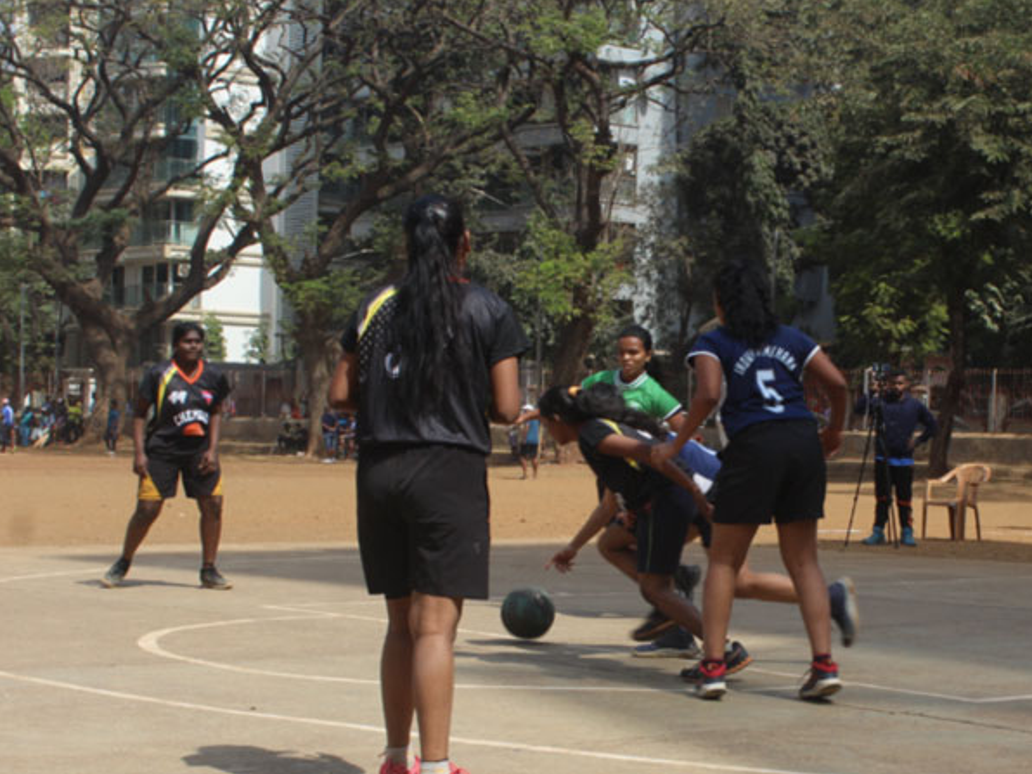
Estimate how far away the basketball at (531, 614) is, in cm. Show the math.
Opposite edges: (500, 614), (555, 614)
Actual span ≈ 29.4 cm
Apparent span = 555 - 500 = 55 px
Focal length ≈ 1720 px
Distance from the camera = focal length × actual span / apparent span = 1720 × 29.4 / 55 = 919.4 cm
